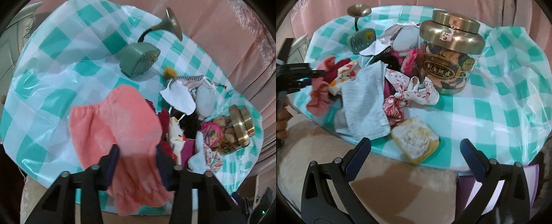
The spot at pixel (411, 72) is how far from the camera, in millimetres? Leave out the unit. 223
The brass-coloured lid at (452, 41) is how far from the camera, in millimetres? Leave out the unit. 132
The pale blue terry towel at (364, 103) is how far from the camera, in millimetres? Leave out the unit. 169
